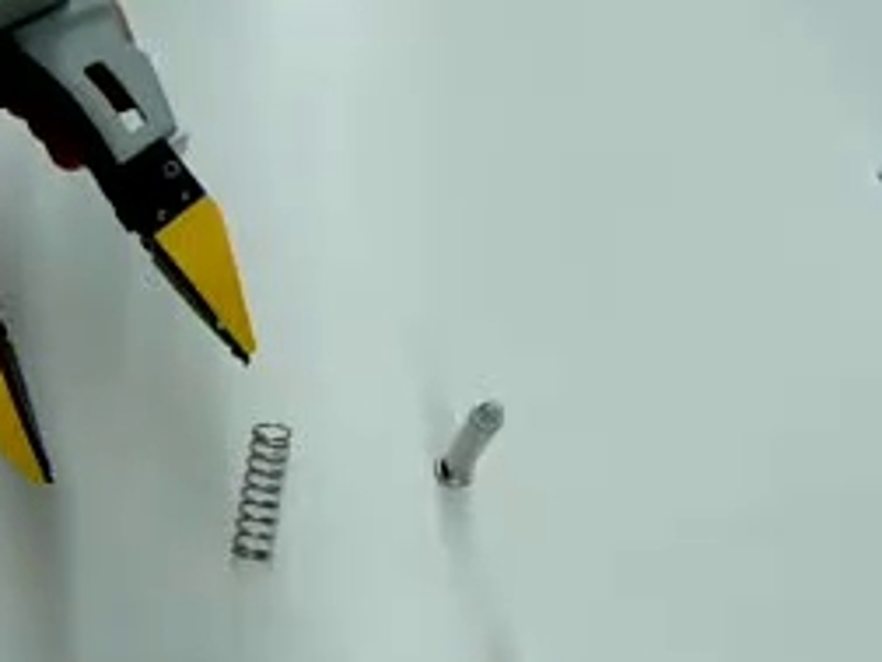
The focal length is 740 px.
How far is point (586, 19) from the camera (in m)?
0.434
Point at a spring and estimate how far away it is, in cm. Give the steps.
Pixel: (271, 443)
Endpoints: (250, 557), (272, 426)
Span in the image = √((272 − 250)² + (557 − 426)²) = 133 px
True span ≈ 5.1 cm
Depth = focal length × true span / span in the image = 740 × 5.1 / 133 = 28.4 cm
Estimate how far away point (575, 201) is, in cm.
36.2
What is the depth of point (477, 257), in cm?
33.8
